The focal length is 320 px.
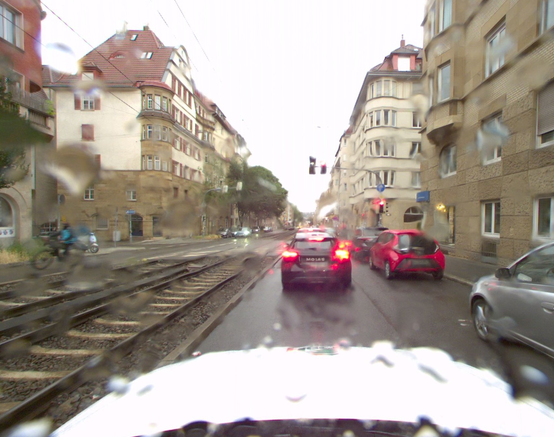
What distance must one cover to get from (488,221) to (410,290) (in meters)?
6.07

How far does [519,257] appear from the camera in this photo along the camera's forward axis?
3.49m

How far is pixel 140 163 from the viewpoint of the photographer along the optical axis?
36304 mm

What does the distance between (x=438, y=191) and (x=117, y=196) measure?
3295 centimetres

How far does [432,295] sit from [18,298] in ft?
33.4

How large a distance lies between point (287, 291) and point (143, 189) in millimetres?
32505

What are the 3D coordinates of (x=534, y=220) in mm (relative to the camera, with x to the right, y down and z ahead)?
(7887, 65, 8931)

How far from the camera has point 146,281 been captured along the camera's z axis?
9.19 m

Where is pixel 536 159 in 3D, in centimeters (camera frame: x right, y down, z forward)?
(776, -173, 876)

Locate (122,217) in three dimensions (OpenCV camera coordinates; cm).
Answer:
(-1660, -8, 3646)

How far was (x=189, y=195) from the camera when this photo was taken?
44.2m

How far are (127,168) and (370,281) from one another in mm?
34227

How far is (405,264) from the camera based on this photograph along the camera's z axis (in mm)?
8629

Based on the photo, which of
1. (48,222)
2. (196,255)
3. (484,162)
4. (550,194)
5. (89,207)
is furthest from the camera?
(48,222)

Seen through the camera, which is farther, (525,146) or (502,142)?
(502,142)

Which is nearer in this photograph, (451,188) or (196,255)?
(451,188)

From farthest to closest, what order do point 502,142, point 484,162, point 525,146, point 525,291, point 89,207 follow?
point 89,207 > point 484,162 > point 502,142 > point 525,146 > point 525,291

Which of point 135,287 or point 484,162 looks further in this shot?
point 484,162

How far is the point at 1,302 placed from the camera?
7411 mm

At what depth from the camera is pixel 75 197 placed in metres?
37.1

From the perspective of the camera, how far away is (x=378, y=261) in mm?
10121

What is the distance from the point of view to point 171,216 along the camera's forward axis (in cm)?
3858

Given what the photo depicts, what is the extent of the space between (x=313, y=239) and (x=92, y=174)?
36.1 m
